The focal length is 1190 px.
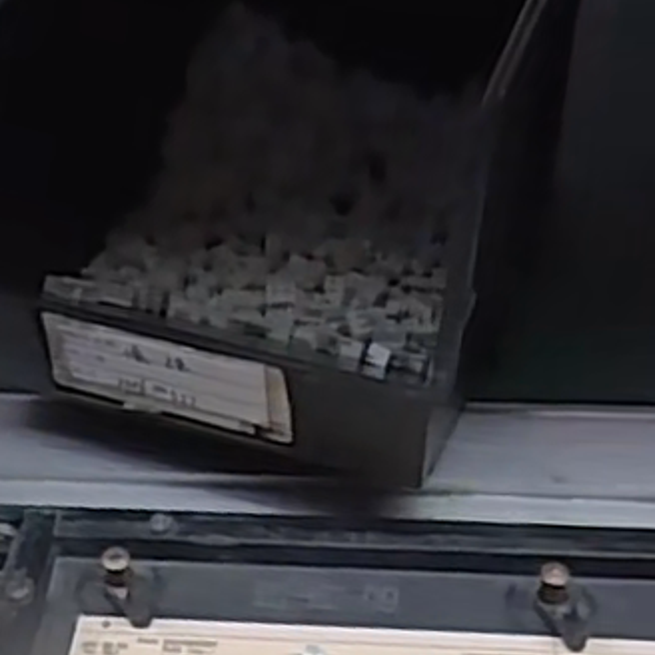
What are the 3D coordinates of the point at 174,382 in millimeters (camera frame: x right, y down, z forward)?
(-42, 15, 323)

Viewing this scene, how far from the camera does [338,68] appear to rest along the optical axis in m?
0.482

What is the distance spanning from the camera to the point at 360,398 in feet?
0.987

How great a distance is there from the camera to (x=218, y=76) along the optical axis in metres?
0.479

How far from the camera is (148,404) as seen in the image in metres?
0.334

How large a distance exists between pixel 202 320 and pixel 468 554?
0.403 ft

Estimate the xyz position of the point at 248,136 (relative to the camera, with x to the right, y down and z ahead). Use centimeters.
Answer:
(-3.1, -7.5, 47.2)

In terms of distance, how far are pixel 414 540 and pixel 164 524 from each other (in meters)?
0.071

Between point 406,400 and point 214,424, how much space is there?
6.1 centimetres

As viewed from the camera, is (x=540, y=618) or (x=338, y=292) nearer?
(x=540, y=618)

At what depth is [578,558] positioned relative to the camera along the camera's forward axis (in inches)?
12.79

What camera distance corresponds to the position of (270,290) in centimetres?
41.1

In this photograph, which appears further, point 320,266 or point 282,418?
point 320,266

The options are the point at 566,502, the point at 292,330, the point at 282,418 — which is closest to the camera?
the point at 282,418

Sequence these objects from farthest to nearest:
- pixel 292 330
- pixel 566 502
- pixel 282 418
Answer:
1. pixel 292 330
2. pixel 566 502
3. pixel 282 418

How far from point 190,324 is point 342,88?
0.442 feet

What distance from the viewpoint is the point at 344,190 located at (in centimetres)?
44.9

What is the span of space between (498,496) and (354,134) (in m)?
0.174

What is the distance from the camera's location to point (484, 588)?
0.334m

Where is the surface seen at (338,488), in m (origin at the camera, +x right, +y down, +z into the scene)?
(0.003, 0.048, 0.354)

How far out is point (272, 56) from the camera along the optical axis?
1.587 ft

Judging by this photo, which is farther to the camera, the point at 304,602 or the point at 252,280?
the point at 252,280

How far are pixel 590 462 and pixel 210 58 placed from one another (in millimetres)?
227
